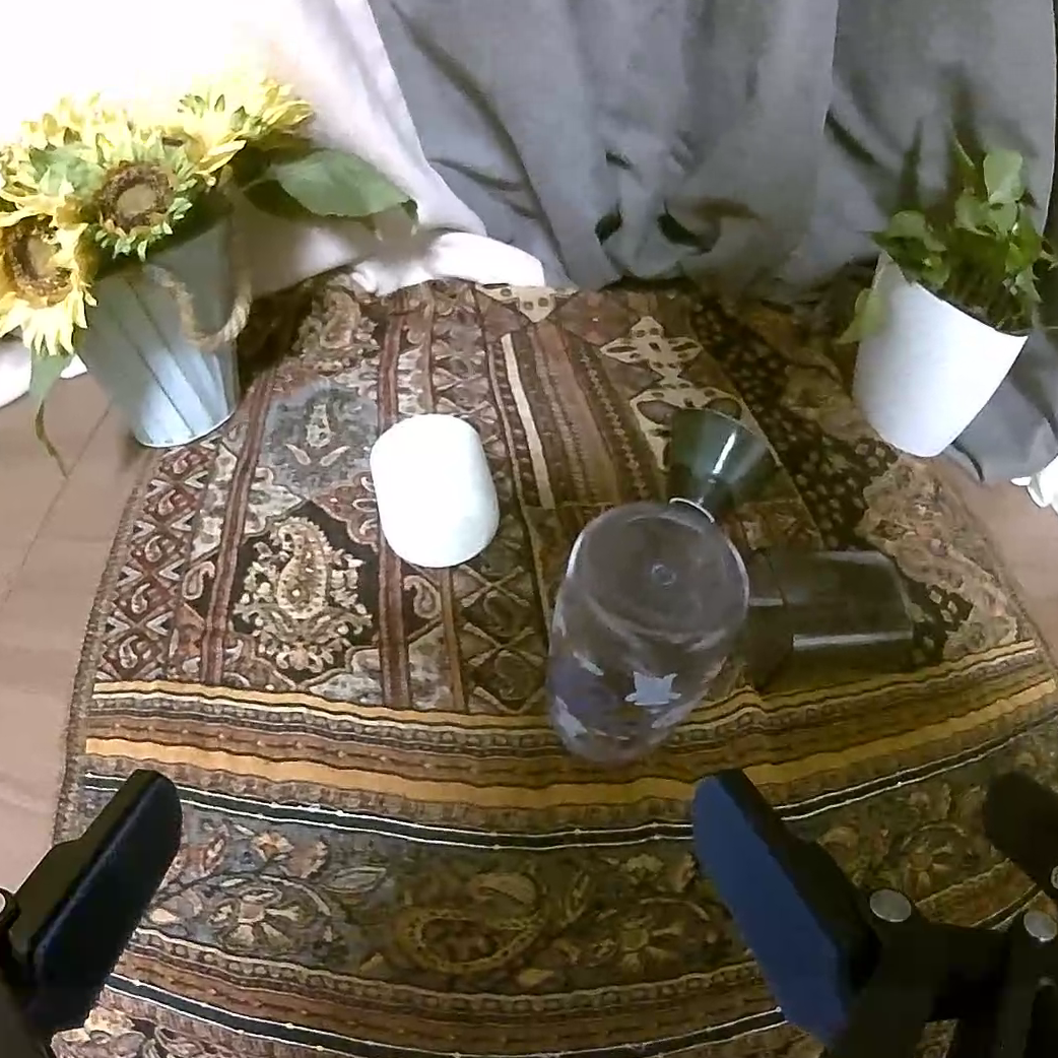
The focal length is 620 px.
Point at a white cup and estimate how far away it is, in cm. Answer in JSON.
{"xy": [430, 468], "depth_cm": 32.9}
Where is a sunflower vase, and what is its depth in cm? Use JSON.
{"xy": [158, 368], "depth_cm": 38.4}
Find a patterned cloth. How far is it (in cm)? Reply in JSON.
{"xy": [435, 964], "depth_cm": 23.7}
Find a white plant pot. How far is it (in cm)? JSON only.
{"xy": [926, 364], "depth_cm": 34.3}
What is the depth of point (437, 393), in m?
0.465
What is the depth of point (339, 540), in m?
0.380
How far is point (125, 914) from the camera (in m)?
0.081
